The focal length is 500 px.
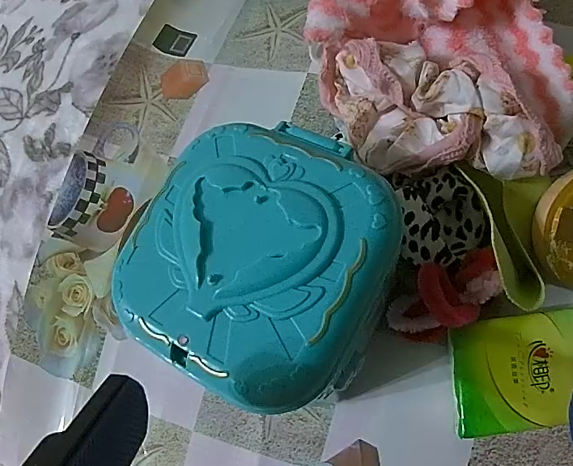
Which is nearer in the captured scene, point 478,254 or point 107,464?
point 107,464

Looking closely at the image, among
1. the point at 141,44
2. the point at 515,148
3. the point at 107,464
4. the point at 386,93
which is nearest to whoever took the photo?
the point at 107,464

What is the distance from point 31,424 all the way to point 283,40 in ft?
0.899

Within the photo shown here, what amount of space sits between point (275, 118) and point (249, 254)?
14.6cm

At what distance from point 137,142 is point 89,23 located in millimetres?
159

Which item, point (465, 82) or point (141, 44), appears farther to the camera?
point (141, 44)

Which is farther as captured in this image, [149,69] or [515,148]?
[149,69]

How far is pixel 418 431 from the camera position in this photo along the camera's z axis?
0.644 feet

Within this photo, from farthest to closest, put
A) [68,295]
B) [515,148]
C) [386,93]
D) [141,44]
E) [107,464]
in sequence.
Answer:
1. [141,44]
2. [68,295]
3. [386,93]
4. [515,148]
5. [107,464]

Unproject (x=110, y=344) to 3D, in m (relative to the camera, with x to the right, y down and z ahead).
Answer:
(-0.095, 0.058, 0.248)

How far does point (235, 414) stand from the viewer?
220 millimetres

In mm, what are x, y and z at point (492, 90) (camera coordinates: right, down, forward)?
(78, -55, 173)

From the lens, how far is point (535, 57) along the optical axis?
19.8 centimetres

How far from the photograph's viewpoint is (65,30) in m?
0.368

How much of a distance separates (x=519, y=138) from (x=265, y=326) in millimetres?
115

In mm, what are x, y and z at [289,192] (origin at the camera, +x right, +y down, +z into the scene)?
(1, -12, 150)

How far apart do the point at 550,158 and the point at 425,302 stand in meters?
0.074

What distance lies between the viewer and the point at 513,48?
0.671 feet

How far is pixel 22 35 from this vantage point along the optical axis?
1.272 ft

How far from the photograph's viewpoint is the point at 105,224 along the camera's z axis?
0.271 metres

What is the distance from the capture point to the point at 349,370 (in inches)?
7.57

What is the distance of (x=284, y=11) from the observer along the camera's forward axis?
0.997 ft

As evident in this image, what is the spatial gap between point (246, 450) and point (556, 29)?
0.291m
